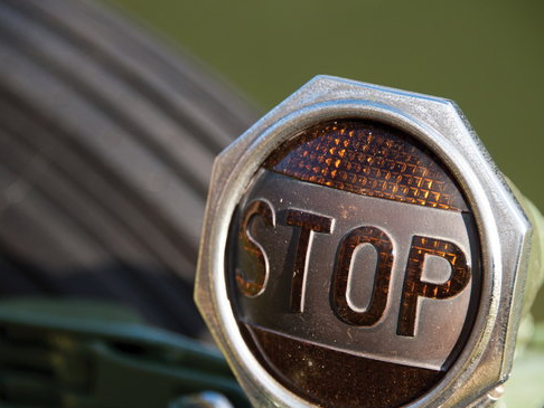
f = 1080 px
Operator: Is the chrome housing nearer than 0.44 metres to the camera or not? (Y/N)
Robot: Y
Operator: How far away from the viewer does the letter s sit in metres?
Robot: 0.287
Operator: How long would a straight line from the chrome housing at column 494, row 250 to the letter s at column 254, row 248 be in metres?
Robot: 0.063
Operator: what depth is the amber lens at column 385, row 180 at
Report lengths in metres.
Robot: 0.271
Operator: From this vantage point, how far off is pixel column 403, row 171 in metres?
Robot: 0.271
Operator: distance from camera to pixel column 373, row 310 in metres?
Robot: 0.272
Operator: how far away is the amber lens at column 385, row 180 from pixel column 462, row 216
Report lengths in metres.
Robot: 0.021
